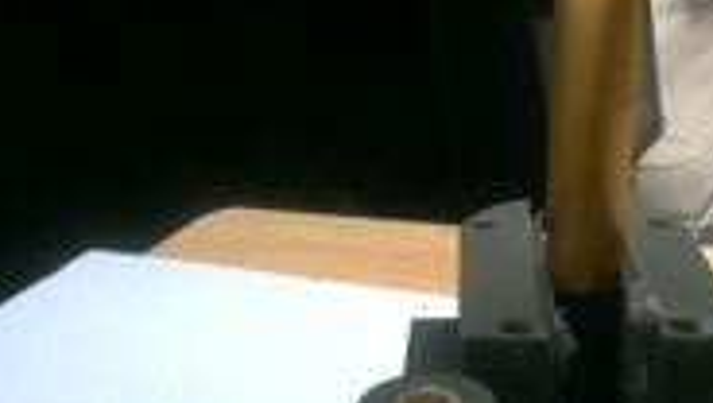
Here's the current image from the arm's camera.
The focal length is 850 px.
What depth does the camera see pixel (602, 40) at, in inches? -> 3
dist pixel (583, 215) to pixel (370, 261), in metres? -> 0.42
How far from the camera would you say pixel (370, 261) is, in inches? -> 20
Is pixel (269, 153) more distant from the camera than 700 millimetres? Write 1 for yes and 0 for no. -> 1
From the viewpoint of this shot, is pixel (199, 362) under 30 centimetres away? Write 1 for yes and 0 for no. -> 0
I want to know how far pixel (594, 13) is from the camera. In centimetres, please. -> 9
